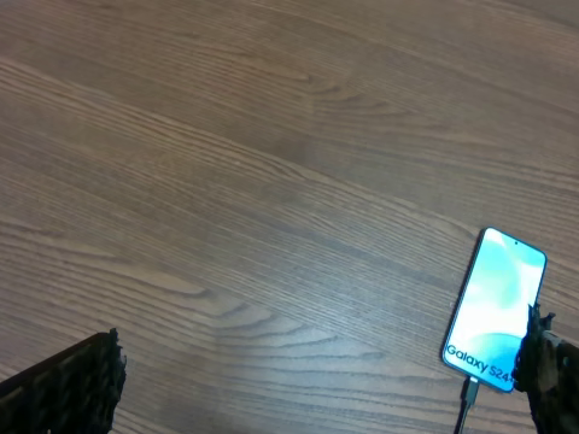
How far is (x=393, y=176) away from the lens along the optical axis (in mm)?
440

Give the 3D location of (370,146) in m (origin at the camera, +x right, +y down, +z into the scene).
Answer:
(0.095, -0.082, 0.452)

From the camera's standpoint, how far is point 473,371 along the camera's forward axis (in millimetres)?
364

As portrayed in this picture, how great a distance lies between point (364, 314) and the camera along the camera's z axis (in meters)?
0.384

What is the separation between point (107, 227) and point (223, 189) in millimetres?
119

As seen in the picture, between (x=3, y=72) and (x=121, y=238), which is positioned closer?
(x=121, y=238)

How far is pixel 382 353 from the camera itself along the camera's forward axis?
372 millimetres

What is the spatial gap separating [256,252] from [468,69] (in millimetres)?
373

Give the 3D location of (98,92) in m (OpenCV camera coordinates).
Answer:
(-0.214, -0.140, 0.450)

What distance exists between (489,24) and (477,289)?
389 mm

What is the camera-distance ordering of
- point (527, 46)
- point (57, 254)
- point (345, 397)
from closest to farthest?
point (345, 397)
point (57, 254)
point (527, 46)

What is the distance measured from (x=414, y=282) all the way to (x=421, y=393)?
10.6 centimetres

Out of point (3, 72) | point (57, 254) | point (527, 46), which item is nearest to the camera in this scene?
point (57, 254)

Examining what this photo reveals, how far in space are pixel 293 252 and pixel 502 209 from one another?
24.7cm

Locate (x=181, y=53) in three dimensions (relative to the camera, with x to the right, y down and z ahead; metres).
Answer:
(-0.130, -0.197, 0.479)

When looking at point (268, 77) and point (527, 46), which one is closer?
point (268, 77)

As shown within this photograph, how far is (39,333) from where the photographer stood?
1.172ft

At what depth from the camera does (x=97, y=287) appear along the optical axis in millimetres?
374

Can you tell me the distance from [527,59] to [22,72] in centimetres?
63.5

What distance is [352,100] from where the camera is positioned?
473mm

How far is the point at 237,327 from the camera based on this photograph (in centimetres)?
37.1

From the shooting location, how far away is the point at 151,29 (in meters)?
0.488
